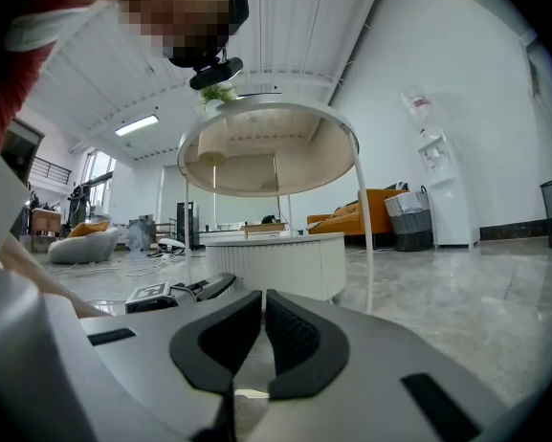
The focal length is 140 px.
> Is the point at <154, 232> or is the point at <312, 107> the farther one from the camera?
The point at <154, 232>
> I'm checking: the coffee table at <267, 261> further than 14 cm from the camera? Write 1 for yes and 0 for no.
1
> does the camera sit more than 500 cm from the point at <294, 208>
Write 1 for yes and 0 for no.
0
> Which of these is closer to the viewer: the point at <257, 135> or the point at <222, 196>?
The point at <257, 135>
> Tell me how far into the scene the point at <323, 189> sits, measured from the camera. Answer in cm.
324 cm
